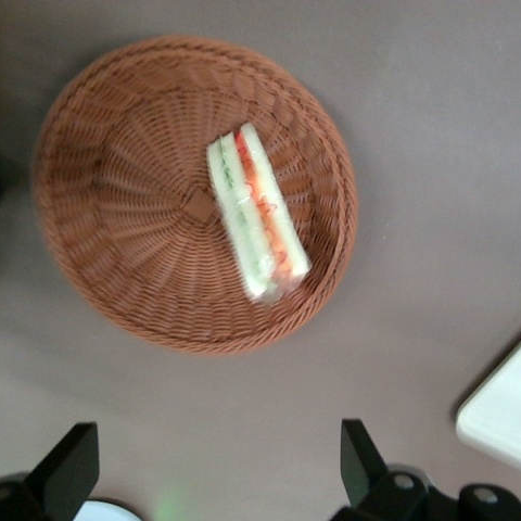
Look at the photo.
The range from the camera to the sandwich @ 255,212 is 33cm.
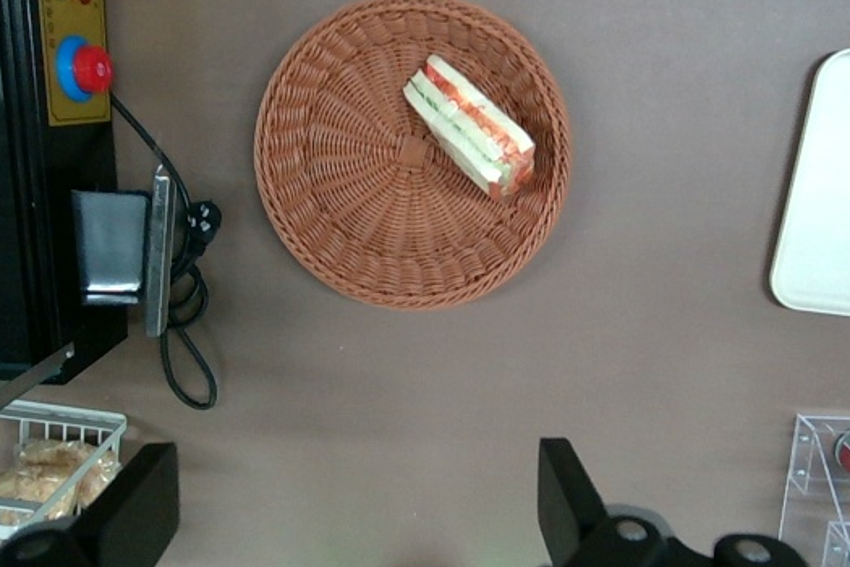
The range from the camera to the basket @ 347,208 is 62cm.
